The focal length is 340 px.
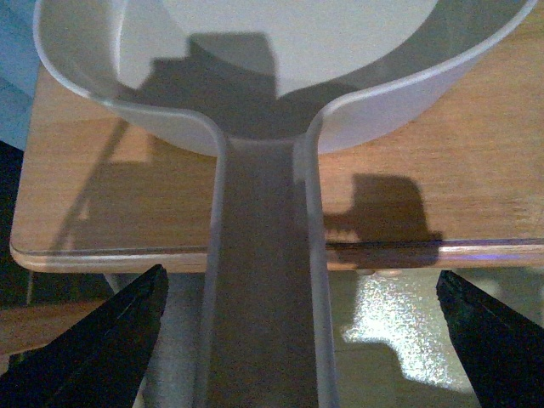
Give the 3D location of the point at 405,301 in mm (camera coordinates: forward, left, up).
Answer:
(664, -262, -182)

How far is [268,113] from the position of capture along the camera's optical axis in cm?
17.5

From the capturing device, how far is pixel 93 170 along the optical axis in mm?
178

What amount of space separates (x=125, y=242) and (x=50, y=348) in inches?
3.96

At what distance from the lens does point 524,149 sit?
0.497 feet

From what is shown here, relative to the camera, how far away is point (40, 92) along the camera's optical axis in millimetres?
196

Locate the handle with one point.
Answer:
[258,281]

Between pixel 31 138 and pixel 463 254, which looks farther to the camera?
pixel 31 138

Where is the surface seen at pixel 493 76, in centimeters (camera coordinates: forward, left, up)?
(16.2, -10.7, 6.4)

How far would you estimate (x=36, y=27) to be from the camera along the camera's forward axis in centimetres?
13.3

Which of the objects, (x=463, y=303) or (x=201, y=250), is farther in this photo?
(x=201, y=250)

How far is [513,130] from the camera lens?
0.154 meters

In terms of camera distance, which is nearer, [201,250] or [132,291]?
[132,291]

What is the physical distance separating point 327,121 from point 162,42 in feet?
0.460

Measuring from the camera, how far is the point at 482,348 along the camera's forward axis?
83mm

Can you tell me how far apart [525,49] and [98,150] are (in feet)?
0.727

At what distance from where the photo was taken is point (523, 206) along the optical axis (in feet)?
0.477

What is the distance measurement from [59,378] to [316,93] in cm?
15.8
